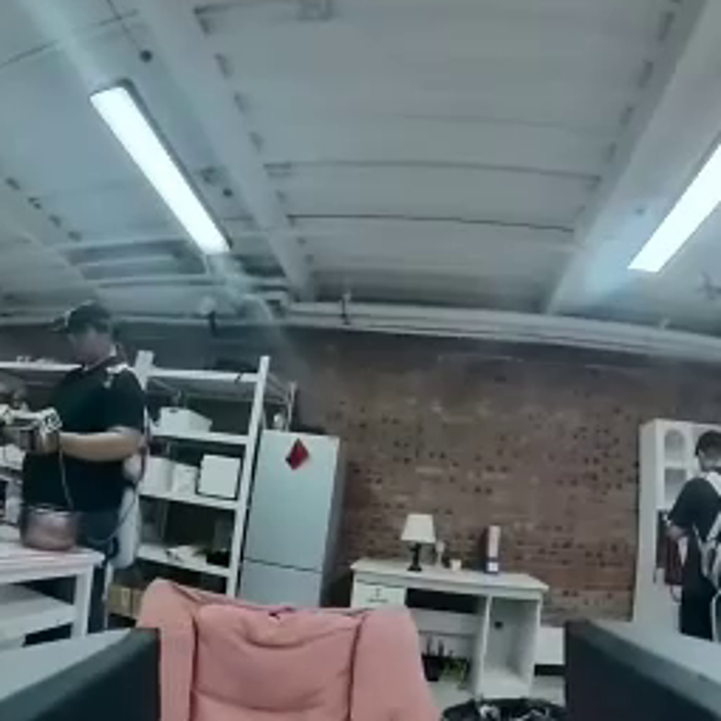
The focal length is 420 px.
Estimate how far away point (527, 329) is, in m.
3.08
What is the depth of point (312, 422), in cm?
342.4
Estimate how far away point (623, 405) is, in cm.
316.8
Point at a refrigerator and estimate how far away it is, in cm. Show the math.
Location: (298, 504)
Endpoints: (250, 513), (337, 524)
Apparent size = sqrt((337 - 250)^2 + (524 - 513)^2) = 88 px
Real size ≈ 57.2 cm
Depth = focal length * real size / apparent size = 420 * 57.2 / 88 = 273.0 cm
